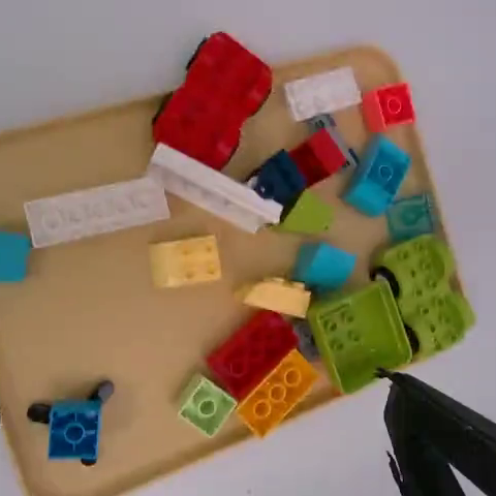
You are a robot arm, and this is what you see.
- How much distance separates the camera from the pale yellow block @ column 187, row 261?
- Approx. 287 millimeters.
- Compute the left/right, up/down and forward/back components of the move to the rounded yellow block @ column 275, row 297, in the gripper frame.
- 60 millimeters right / 82 millimeters down / 174 millimeters forward.
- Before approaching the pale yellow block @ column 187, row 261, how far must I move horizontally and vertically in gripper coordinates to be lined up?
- 2 millimeters left / 60 millimeters down.
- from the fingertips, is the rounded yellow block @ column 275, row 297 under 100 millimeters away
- No.
